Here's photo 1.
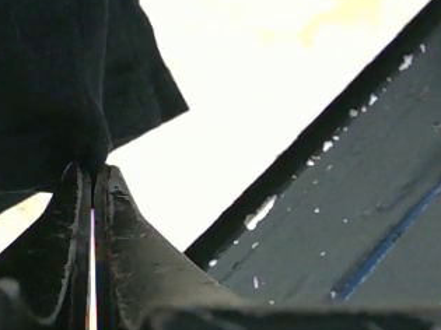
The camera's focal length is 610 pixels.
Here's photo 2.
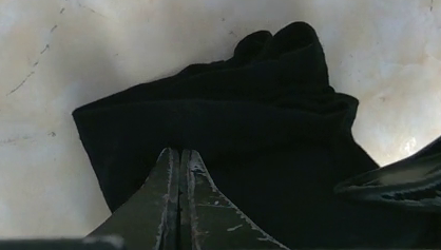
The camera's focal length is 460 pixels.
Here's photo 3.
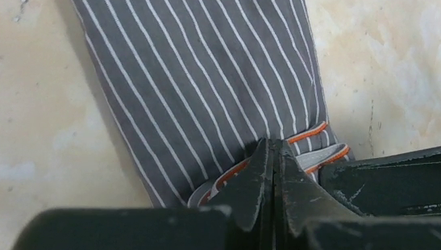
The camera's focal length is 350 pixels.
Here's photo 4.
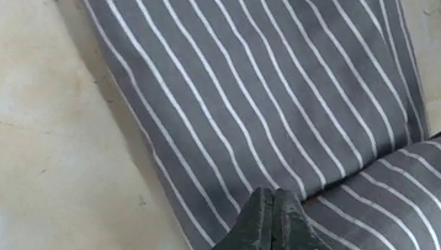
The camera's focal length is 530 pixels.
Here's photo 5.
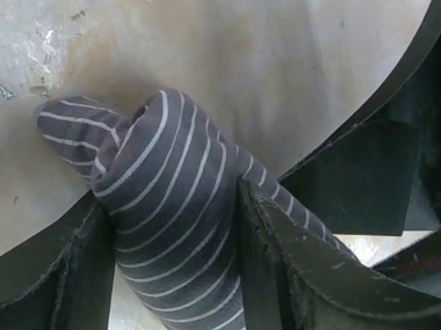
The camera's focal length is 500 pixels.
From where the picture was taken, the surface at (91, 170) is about 13.5 cm away.
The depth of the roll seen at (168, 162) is 13.0 cm.
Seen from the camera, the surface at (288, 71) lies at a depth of 21.6 cm.
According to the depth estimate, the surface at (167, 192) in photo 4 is 15.6 cm from the camera.
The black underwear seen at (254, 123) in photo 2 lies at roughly 16.1 cm from the camera.
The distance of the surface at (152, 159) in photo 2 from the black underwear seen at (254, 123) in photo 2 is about 3.8 cm.
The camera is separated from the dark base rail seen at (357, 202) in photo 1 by 27.8 cm.
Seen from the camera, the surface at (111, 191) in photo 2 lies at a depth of 16.1 cm.
